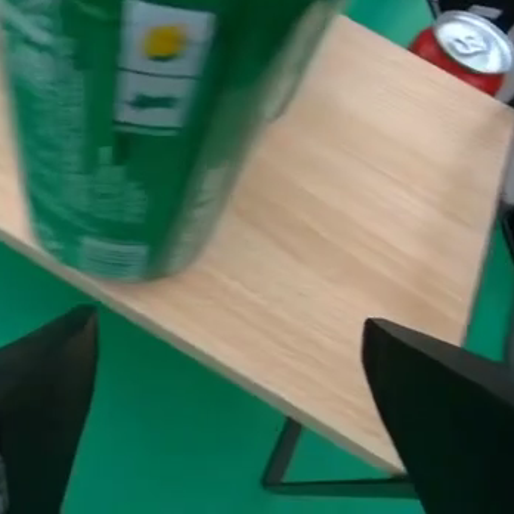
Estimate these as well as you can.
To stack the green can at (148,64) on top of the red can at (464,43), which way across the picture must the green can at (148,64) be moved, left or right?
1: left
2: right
2
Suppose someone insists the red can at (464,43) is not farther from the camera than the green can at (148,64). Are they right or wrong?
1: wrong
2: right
1
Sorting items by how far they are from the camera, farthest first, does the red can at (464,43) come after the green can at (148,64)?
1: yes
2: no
2
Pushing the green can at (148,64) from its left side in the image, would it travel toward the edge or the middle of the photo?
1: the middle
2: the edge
1
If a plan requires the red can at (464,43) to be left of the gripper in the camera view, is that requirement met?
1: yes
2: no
2
